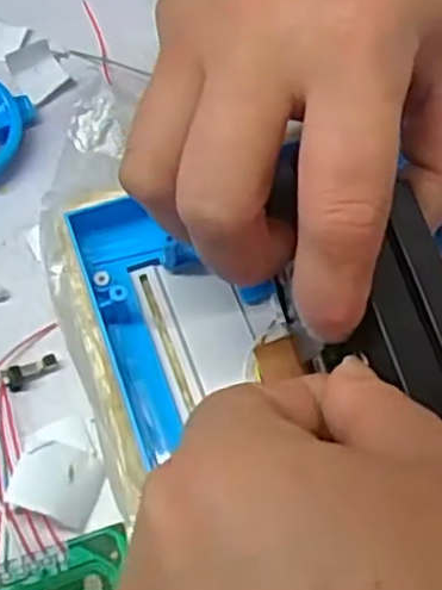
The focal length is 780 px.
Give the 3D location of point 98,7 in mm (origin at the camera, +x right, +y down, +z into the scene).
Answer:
(-56, -130, 338)

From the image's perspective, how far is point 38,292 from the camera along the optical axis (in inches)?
11.03

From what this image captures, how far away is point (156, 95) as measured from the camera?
0.19 meters

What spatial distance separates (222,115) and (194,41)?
0.02 m

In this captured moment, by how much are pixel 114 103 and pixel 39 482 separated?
0.14 m

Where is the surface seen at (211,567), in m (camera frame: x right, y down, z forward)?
(-0.001, 0.041, 0.128)

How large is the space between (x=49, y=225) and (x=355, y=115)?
12.5cm

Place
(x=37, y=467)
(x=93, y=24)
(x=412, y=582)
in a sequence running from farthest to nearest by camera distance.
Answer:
(x=93, y=24), (x=37, y=467), (x=412, y=582)

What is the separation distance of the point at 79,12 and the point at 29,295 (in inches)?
5.45

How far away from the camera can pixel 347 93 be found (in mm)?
167

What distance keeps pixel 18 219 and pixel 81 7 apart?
4.43 inches

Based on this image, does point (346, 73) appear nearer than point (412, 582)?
No

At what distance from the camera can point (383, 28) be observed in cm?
16.6

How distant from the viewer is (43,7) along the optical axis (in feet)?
1.10

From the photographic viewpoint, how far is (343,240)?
172mm

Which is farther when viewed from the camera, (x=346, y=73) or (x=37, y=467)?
(x=37, y=467)

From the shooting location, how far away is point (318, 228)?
172mm

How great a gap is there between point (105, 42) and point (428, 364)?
21.0cm

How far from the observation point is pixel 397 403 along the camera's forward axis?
0.17m

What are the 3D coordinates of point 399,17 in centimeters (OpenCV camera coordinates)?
(4.1, -6.3, 16.9)

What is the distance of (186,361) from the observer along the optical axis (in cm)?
24.4

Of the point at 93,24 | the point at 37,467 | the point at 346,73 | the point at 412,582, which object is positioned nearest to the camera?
the point at 412,582
